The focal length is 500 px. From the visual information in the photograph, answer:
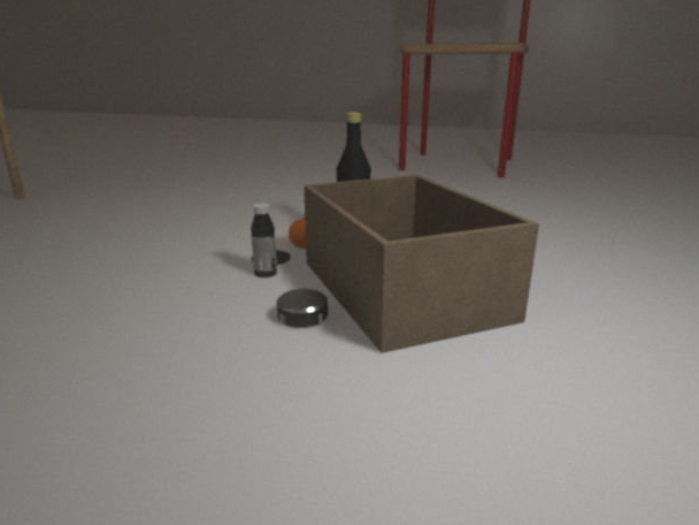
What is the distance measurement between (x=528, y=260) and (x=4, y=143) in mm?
1542

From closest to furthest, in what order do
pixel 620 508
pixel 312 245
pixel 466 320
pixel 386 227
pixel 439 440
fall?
pixel 620 508 < pixel 439 440 < pixel 466 320 < pixel 312 245 < pixel 386 227

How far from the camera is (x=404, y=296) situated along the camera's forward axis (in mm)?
715

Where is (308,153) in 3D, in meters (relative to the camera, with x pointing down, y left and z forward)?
(-0.513, 0.193, 2.345)

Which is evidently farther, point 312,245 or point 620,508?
point 312,245

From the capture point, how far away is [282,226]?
4.284 ft

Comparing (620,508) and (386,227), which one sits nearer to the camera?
(620,508)

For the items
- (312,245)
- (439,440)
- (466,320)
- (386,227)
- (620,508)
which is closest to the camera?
(620,508)

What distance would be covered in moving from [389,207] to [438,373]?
0.476 m

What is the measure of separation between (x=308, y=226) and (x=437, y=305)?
36.7 cm

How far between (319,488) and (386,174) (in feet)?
5.008

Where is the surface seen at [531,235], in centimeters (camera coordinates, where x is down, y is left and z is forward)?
(-4.1, -27.8, 76.4)

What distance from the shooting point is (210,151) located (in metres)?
2.407

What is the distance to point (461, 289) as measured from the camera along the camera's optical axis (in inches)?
29.53

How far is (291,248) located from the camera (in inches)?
45.36

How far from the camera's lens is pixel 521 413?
0.611m

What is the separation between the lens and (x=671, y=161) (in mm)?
2152

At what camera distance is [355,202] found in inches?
41.12

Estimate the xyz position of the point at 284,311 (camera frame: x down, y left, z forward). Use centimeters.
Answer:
(7.8, 10.4, 79.8)

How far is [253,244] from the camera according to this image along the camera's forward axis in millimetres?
973

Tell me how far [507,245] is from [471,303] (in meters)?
0.102

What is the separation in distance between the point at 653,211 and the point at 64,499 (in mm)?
1542

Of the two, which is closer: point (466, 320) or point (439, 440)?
point (439, 440)
